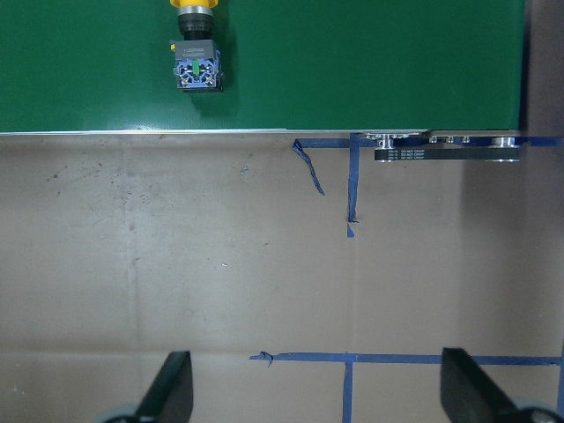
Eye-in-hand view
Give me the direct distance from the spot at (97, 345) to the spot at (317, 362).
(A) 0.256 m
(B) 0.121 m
A
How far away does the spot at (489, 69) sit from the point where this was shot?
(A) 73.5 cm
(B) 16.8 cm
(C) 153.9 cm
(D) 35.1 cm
D
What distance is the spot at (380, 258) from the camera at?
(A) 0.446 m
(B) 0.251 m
A
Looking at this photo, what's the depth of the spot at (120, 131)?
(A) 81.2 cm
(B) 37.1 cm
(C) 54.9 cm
B
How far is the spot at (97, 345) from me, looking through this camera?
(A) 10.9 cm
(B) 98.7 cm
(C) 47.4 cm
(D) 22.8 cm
C
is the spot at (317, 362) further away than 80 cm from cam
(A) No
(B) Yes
A
